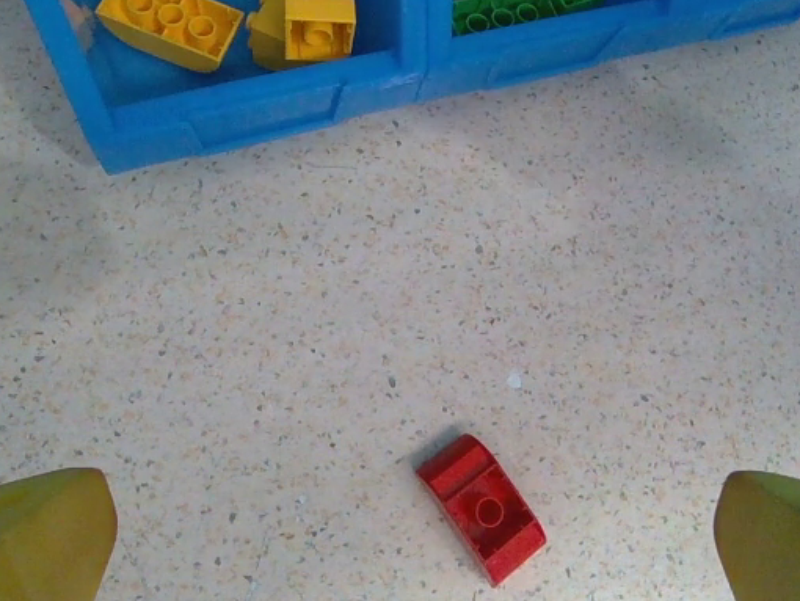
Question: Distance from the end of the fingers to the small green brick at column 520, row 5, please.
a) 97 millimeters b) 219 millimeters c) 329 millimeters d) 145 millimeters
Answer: c) 329 millimeters

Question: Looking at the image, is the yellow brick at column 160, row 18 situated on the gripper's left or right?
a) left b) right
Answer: a) left

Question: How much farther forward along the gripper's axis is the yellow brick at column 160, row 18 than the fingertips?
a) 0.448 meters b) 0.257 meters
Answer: b) 0.257 meters

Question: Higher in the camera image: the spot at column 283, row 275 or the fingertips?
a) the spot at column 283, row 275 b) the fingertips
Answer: a) the spot at column 283, row 275

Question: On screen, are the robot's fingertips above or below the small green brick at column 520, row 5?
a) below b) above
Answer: a) below

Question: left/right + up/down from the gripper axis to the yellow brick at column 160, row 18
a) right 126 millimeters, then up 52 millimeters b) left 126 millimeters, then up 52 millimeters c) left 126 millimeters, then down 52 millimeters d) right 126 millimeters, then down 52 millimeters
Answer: b) left 126 millimeters, then up 52 millimeters

